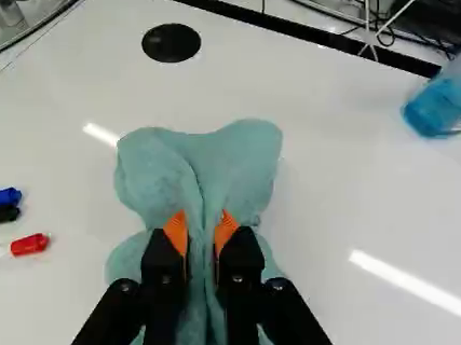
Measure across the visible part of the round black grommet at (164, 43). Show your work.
Real size ≈ 9.0 cm
Edge pixels: (141, 43), (201, 43)
Size in pixels = 201 − 141 = 60 px
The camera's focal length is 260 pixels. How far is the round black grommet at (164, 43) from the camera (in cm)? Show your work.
Depth = focal length × real size / size in pixels = 260 × 9.0 / 60 = 39.0 cm
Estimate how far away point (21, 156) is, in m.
0.301
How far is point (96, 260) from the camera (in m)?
0.249
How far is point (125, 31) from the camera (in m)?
0.403
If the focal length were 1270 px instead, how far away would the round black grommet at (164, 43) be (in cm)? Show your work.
Depth = focal length × real size / size in pixels = 1270 × 9.0 / 60 = 190.5 cm
